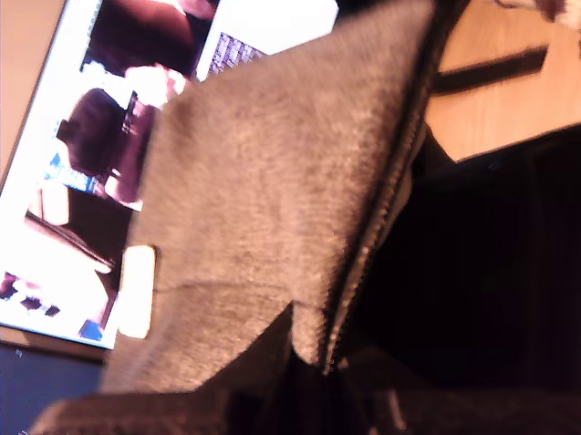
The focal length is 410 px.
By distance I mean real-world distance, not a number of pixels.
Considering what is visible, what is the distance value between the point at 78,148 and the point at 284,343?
0.485 meters

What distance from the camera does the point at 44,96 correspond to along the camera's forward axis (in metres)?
0.485

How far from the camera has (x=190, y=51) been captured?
51.9cm

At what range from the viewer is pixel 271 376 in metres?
0.084

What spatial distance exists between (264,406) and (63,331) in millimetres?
532

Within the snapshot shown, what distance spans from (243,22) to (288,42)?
0.205 feet

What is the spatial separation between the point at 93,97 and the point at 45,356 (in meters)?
0.318

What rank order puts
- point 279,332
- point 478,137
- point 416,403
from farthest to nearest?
point 478,137
point 279,332
point 416,403

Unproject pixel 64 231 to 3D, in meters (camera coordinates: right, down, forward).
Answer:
(-0.273, 0.017, 0.505)

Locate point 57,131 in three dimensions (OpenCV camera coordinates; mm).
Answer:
(-272, -100, 492)

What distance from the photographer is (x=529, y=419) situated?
51 mm

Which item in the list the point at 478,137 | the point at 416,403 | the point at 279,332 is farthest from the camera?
the point at 478,137

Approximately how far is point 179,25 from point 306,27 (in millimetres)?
164

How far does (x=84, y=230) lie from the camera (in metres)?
0.510

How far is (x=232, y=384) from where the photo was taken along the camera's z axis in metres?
0.080

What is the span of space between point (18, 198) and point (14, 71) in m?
0.145

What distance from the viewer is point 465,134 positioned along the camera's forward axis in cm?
44.7

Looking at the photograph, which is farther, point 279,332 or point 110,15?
point 110,15

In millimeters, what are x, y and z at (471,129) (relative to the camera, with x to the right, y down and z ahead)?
(193, -94, 442)

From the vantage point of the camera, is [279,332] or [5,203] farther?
[5,203]

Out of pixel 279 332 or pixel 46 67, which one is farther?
pixel 46 67

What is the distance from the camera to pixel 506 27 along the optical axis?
44.1 cm

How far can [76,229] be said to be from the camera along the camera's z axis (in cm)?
50.8
